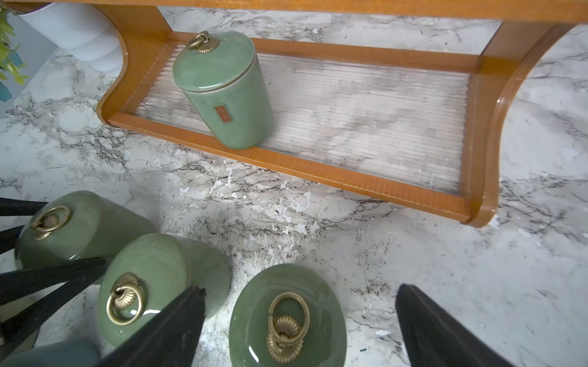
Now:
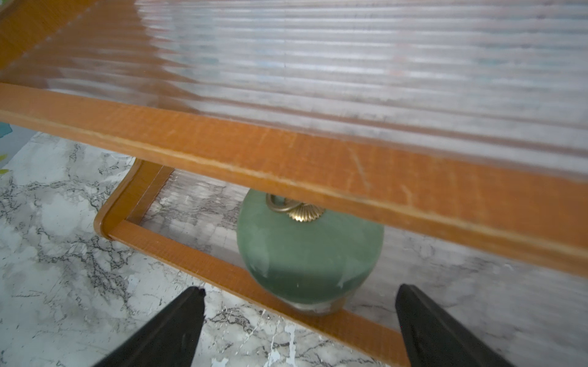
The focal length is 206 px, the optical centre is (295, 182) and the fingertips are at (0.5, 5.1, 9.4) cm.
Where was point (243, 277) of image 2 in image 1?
[198, 136]
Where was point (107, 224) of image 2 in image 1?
[105, 112]
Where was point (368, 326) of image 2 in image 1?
[270, 153]
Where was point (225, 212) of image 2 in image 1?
[191, 108]
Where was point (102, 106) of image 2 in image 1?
out of view
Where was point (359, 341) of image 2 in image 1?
[263, 159]
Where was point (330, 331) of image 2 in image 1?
[247, 156]
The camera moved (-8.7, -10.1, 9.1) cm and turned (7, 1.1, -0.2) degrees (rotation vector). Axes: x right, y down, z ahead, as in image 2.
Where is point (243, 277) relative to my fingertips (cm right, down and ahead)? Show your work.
Match in image 1: (198, 136)
Lens distortion: small, but non-square pixels can throw off triangulation
Estimated depth ≈ 18.1 cm
Right of the camera ≈ -4.6 cm
Down from the camera ≈ 7.9 cm
Offset = (right, down, depth) − fingertips = (-4.6, 7.9, 18.1) − (0.5, 5.1, 9.4) = (-5.1, 2.8, 8.7) cm
Would closing now pinch that exact spot? no
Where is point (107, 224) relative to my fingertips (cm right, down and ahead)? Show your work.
Match in image 1: (105, 112)
Lens distortion: small, but non-square pixels can throw off triangulation
Estimated depth ≈ 21.4 cm
Right of the camera ≈ -19.7 cm
Down from the camera ≈ 4.2 cm
Offset = (right, down, depth) − fingertips = (-19.7, 4.2, 21.4) − (0.5, 5.1, 9.4) = (-20.2, -0.9, 12.0) cm
Would closing now pinch that exact spot? no
